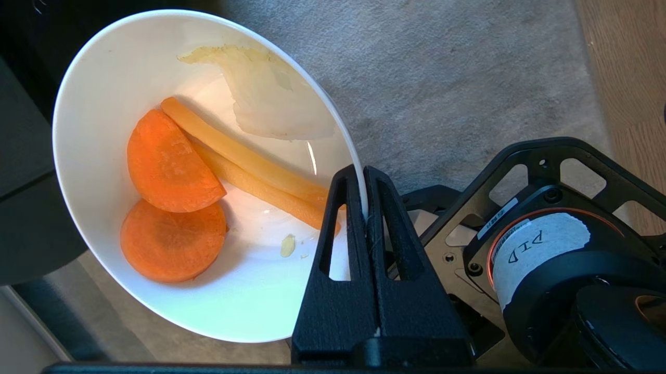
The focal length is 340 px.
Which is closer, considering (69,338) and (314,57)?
(314,57)

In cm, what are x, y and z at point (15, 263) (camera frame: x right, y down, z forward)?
(-47.4, 11.0, 49.0)

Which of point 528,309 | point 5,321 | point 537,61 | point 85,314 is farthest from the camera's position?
point 85,314

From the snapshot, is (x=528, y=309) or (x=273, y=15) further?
(x=273, y=15)

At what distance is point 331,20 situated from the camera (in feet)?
2.262

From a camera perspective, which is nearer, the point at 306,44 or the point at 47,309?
the point at 306,44

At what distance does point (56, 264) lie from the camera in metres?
0.482

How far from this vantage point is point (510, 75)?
687 mm

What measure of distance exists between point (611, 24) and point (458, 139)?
1.101 feet

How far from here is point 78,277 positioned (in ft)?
3.586

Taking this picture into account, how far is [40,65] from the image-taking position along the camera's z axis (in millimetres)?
364

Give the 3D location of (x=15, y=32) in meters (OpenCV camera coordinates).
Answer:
(-0.343, -0.168, 0.355)

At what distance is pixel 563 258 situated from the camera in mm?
179

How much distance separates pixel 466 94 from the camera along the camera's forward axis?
2.342ft

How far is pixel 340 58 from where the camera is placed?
0.716 m

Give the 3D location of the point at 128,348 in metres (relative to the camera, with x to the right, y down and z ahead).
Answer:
(-0.741, 0.572, 1.181)

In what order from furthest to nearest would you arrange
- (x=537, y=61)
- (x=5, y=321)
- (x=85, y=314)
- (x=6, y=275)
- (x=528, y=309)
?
(x=85, y=314)
(x=5, y=321)
(x=537, y=61)
(x=6, y=275)
(x=528, y=309)

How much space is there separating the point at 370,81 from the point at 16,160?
1.982 ft

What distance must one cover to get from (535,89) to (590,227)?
605 mm

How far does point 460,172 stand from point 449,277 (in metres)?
0.538

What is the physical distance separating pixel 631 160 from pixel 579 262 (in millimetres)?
747

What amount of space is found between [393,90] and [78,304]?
4.110ft

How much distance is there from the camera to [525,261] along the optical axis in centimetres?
19.7
